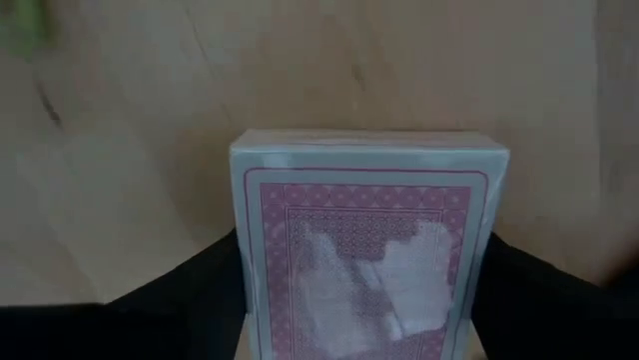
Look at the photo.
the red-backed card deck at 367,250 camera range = 8 centimetres
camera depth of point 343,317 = 9 centimetres
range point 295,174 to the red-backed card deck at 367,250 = 3 centimetres
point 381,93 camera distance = 9 centimetres
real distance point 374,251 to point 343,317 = 2 centimetres
